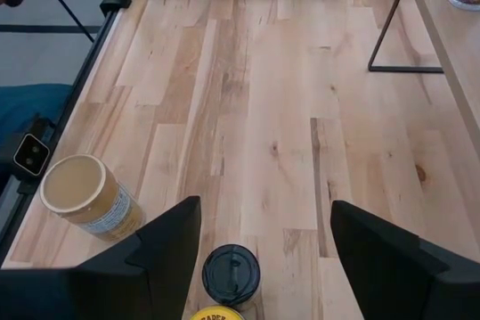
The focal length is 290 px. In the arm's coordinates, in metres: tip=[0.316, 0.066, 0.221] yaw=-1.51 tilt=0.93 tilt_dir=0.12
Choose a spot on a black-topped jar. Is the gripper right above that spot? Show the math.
Black-topped jar: pixel (231, 270)
Where the gripper would land: (266, 295)
Offset right in the image: about -0.027 m
Offset up in the image: about 0.004 m
Image right, in the arm's axes = (cos(yaw), sin(yaw)) = (cos(-1.51), sin(-1.51)) = (0.061, -0.998)
Image up, in the arm's axes = (-sin(yaw), cos(yaw)) = (0.998, 0.061)
Move = offset right * image right + offset up * image up = -0.027 * (0.061, -0.998) + 0.004 * (0.998, 0.061) = (0.002, 0.027) m
Target = tip + move = (0.316, 0.066) + (0.002, 0.027) = (0.318, 0.093) m
Length of the move = sqrt(0.002^2 + 0.027^2) = 0.027 m
Lined up (within 0.02 m)? 0.027 >= 0.02, so no
